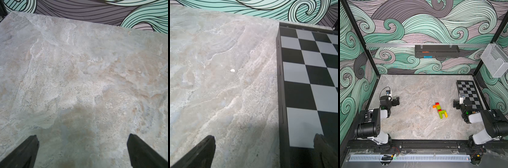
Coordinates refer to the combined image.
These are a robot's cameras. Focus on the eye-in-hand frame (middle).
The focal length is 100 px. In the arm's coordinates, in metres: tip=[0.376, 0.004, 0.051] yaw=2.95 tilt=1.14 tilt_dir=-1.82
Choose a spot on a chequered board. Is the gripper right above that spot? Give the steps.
Chequered board: at (326, 80)
Where the gripper would land: (258, 147)
Offset right in the image ≈ 0.100 m
Offset up in the image ≈ 0.082 m
Image right, in the arm's axes = (cos(yaw), sin(yaw)) = (cos(2.95), sin(2.95)) = (-0.982, 0.190)
Image up, in the arm's axes = (-sin(yaw), cos(yaw)) = (-0.190, -0.982)
Move = offset right × image right + offset up × image up = 0.100 × (-0.982, 0.190) + 0.082 × (-0.190, -0.982) = (-0.114, -0.062) m
Goal = tip + move = (0.376, 0.004) + (-0.114, -0.062) = (0.262, -0.058) m
Length of the move = √((-0.114)² + (-0.062)²) = 0.130 m
Lined up (within 0.02 m)? 0.130 ≥ 0.02, so no
